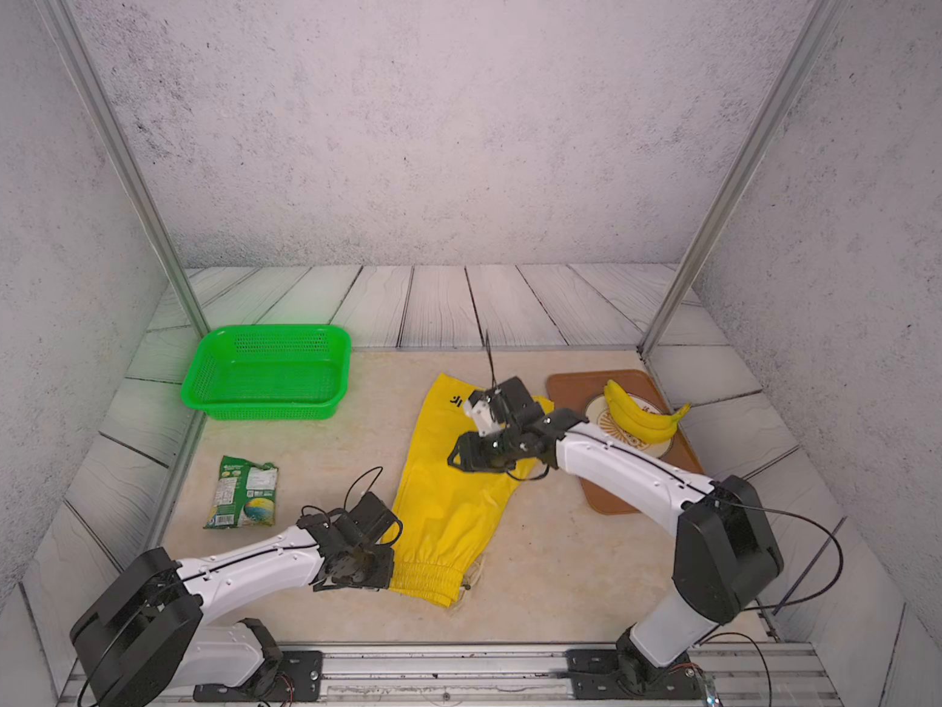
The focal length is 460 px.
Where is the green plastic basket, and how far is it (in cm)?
(233, 372), 118.0 cm
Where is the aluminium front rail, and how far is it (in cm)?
(417, 688), 73.5 cm
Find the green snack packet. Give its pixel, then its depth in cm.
(246, 493), 93.6 cm
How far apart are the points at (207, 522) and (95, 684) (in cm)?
50.9
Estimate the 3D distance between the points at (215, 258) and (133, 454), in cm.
46.5
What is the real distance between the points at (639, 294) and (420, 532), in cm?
79.6
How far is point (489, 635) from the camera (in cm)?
78.7
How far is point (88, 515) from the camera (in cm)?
78.0
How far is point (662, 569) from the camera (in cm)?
86.1
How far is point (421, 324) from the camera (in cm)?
120.8
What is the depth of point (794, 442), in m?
0.803
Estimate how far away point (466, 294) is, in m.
1.140
